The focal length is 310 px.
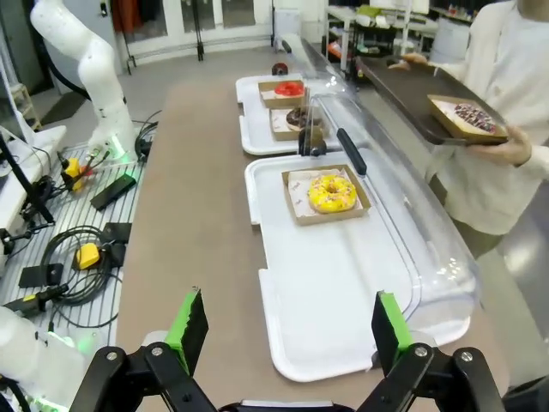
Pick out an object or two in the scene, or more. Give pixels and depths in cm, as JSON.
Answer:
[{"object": "yellow donut", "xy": [332, 193], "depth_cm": 60.7}]

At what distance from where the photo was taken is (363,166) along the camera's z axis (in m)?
0.365

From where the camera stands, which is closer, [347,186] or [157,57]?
[347,186]

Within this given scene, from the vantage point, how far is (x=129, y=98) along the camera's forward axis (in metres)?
2.970

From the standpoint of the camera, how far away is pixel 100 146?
36.60 inches

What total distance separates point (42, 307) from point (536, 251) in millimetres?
2345

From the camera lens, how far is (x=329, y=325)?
431 millimetres

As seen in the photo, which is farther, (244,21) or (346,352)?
(244,21)

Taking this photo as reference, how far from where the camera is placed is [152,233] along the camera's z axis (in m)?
0.567

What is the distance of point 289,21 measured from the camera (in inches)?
139.83

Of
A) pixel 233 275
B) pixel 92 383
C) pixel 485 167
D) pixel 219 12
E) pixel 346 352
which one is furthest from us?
pixel 219 12

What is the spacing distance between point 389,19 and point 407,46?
1.206ft

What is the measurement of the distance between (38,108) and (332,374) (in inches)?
188.09

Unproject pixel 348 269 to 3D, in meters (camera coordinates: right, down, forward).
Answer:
(0.120, 0.093, 0.497)

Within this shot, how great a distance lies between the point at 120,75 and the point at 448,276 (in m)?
4.413

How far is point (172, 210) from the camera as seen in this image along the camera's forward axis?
0.610 m

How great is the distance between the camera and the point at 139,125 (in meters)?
1.171

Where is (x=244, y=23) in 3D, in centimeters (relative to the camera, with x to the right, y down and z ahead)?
(-42.1, -255.7, 365.6)
